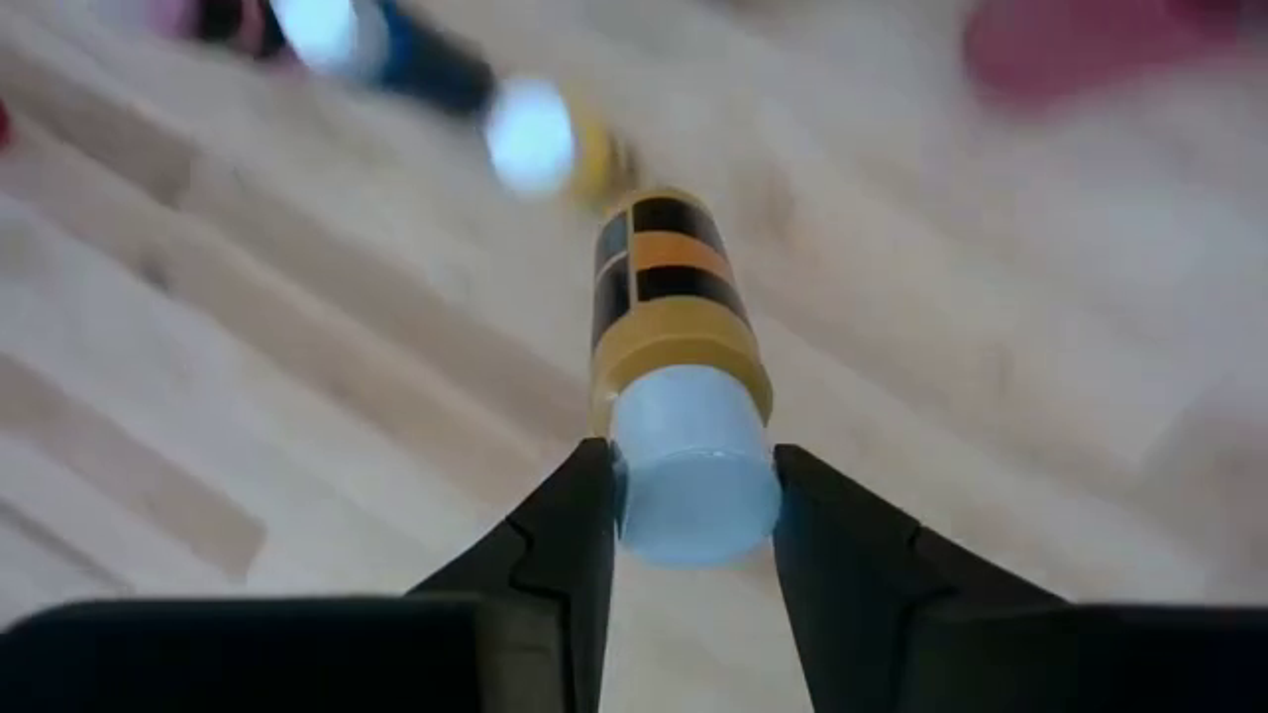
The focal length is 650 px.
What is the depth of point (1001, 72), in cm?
25.1
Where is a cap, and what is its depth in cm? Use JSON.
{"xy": [688, 432], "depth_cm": 9.6}
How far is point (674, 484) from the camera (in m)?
0.094
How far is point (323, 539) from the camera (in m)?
0.355
